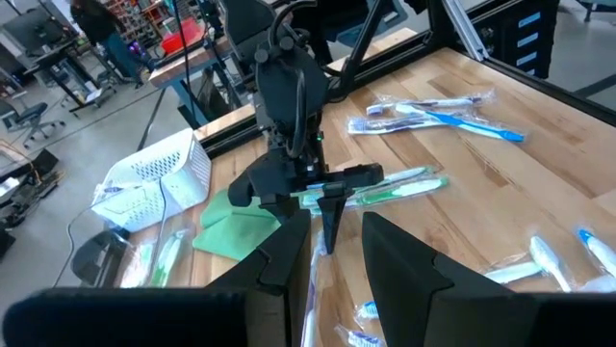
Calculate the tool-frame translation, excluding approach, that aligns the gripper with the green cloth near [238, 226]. Left 115 mm / down 169 mm.
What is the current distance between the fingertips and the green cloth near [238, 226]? About 366 mm.
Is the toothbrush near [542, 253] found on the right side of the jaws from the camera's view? Yes.
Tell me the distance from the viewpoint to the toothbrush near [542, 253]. About 278 mm.
